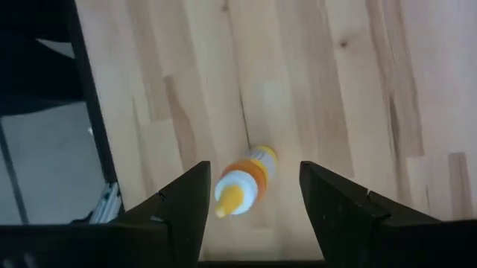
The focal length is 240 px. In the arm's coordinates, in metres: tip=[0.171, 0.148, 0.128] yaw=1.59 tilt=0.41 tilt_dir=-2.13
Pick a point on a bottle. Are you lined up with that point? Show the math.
Bottle: at (241, 187)
Spot straight below the gripper: (296, 133)
Offset right in the picture ≈ -0.023 m
Offset up in the picture ≈ -0.024 m
Picture right, in the arm's axes = (cos(yaw), sin(yaw)) = (cos(1.59), sin(1.59)) = (-0.019, 1.000)
Picture up, in the arm's axes = (-sin(yaw), cos(yaw)) = (-1.000, -0.019)
Move = offset right × picture right + offset up × picture up = -0.023 × (-0.019, 1.000) + (-0.024) × (-1.000, -0.019) = (0.024, -0.023) m
Goal = tip + move = (0.171, 0.148) + (0.024, -0.023) = (0.195, 0.125) m
Length of the move = √(0.024² + (-0.023)²) = 0.033 m
Lined up (within 0.02 m)? 0.033 ≥ 0.02, so no
